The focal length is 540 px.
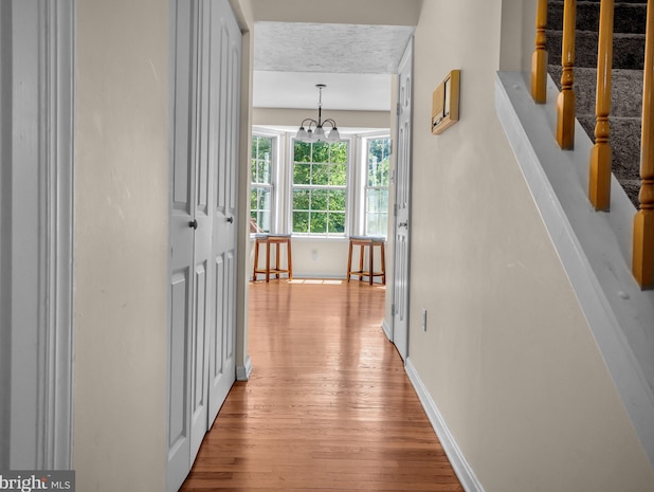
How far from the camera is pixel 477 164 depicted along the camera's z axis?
2.00m

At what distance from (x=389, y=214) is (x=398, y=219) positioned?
0.46m

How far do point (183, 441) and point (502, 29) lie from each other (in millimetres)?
1800

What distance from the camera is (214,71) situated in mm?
2408

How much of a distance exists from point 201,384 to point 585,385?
1632mm

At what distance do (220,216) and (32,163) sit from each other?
5.98 ft

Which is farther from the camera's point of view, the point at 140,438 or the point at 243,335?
the point at 243,335

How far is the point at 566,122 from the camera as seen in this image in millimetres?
1386

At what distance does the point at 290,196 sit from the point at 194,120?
6886 millimetres

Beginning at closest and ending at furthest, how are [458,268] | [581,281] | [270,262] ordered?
[581,281], [458,268], [270,262]

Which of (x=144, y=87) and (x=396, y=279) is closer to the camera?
(x=144, y=87)

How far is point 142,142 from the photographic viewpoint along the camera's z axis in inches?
55.8

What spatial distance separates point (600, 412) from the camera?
3.45 ft

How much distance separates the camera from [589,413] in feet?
3.61

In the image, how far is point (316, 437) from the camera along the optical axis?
243 centimetres

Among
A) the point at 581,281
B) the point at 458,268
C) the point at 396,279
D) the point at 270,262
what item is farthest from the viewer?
the point at 270,262

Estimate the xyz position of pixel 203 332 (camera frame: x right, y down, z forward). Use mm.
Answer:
(-528, 372, 2321)

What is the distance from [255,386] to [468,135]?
1877 mm

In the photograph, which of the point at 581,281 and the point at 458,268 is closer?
the point at 581,281

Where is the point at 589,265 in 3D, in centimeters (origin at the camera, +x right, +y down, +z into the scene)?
(52, 4, 106)

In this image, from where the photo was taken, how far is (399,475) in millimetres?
2083

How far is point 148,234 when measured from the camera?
1484 millimetres

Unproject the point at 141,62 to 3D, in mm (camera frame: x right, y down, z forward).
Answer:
(-472, -466, 1375)
